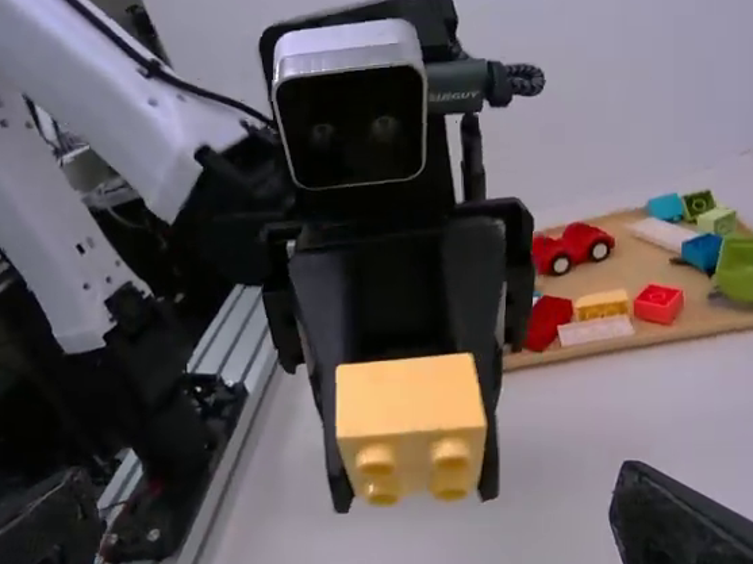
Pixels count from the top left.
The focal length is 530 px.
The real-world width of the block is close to 3.1 centimeters.
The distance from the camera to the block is 11.4 centimeters.
